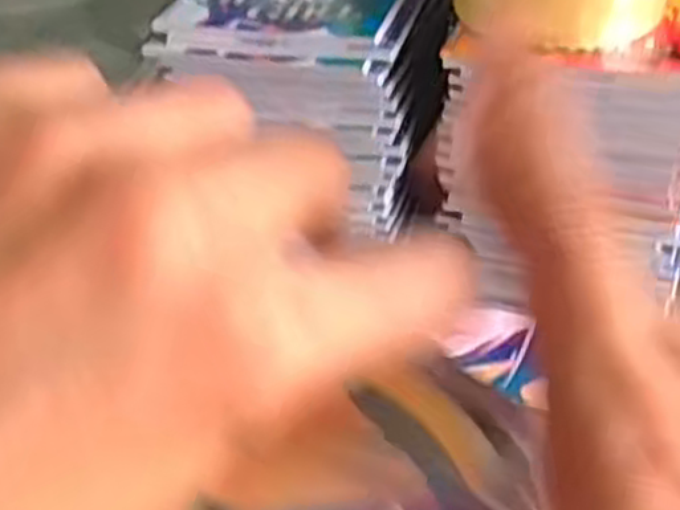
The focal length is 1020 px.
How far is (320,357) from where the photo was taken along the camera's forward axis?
0.483 ft

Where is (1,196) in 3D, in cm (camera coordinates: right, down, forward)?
(-4.6, -0.8, 14.1)

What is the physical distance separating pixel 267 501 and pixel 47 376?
0.153 meters

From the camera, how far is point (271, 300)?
14.6cm

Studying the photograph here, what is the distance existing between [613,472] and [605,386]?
0.041 ft

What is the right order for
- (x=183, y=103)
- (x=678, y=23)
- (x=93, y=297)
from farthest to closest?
1. (x=678, y=23)
2. (x=183, y=103)
3. (x=93, y=297)

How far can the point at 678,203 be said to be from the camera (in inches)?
24.34

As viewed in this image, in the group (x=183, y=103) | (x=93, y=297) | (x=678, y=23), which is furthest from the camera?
(x=678, y=23)

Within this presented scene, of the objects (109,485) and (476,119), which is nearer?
(109,485)

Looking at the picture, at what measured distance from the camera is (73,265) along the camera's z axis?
0.138 meters

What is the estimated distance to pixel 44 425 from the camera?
140 mm

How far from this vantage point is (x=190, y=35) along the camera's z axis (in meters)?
0.647

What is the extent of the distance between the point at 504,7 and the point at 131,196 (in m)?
0.514

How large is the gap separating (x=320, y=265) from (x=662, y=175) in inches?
19.41

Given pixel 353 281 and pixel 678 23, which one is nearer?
pixel 353 281

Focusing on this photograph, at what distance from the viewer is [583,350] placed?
154 mm

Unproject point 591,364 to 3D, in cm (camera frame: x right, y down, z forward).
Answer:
(3.8, 1.6, 15.2)

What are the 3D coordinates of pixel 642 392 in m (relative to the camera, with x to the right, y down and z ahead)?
(0.045, 0.020, 0.150)

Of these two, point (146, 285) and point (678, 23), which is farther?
point (678, 23)

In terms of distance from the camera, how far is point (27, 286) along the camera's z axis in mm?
139

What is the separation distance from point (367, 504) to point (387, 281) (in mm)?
146

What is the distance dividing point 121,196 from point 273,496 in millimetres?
161

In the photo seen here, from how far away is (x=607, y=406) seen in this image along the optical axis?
0.488ft
